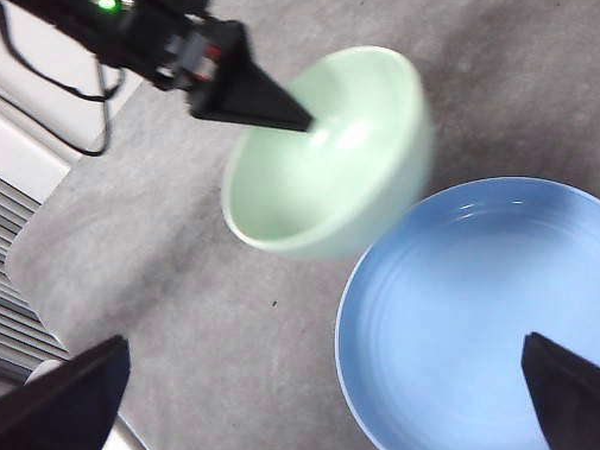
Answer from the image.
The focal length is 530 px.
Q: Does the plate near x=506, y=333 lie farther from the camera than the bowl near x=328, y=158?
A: No.
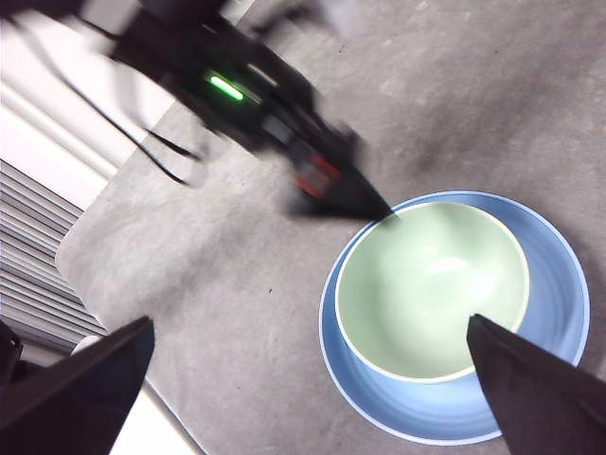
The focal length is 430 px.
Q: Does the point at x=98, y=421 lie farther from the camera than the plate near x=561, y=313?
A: No.
